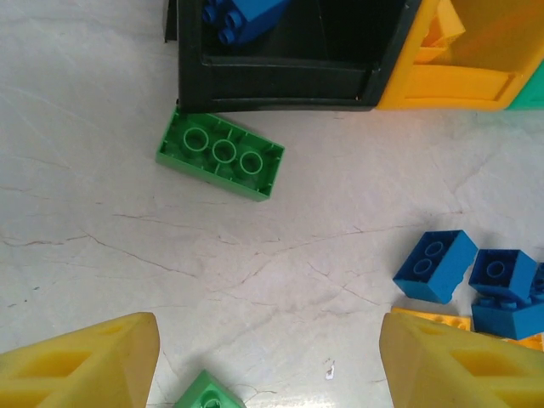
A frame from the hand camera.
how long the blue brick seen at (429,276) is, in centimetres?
approximately 5.4 cm
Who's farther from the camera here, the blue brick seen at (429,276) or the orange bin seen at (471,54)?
the orange bin
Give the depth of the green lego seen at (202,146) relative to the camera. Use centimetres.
approximately 18.0 cm
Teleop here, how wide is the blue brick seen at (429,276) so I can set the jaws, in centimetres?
approximately 3.7 cm
